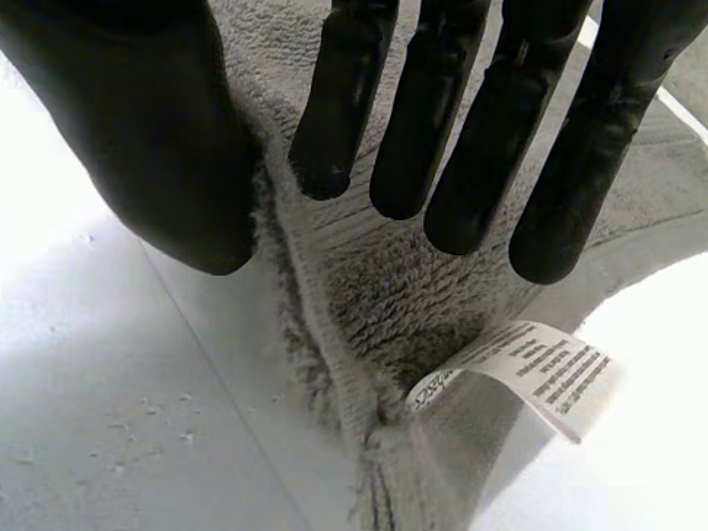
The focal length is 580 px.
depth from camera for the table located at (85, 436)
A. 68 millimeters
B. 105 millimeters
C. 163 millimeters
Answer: B
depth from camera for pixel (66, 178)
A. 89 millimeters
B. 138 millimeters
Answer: B
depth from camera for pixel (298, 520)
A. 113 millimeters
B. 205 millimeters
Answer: A
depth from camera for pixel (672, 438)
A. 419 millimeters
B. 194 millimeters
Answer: B
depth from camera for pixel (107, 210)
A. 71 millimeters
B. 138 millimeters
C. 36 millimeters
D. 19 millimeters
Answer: B
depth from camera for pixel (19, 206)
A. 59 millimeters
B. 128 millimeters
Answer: B
